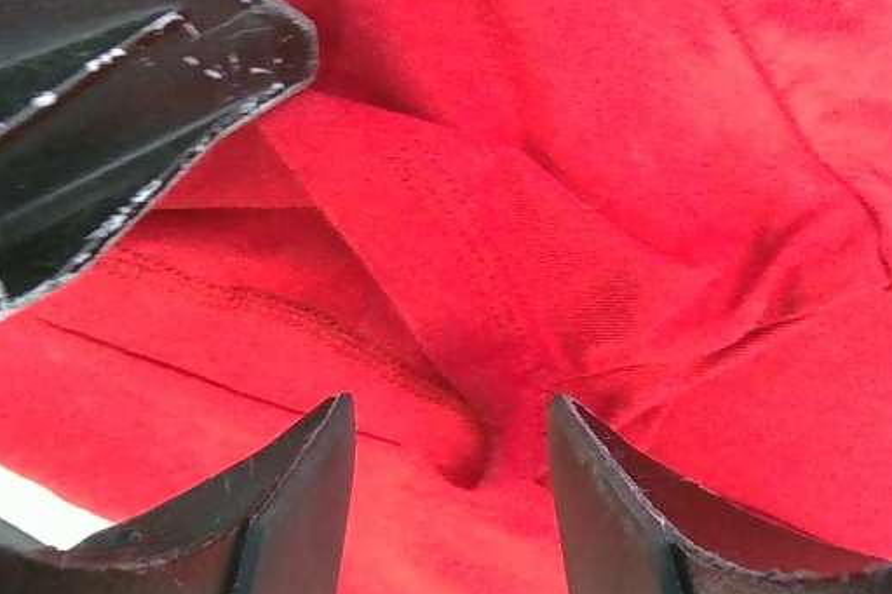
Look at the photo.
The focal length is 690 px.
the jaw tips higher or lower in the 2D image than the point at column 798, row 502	higher
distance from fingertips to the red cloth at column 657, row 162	7.0 cm
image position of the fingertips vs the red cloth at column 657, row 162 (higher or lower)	lower
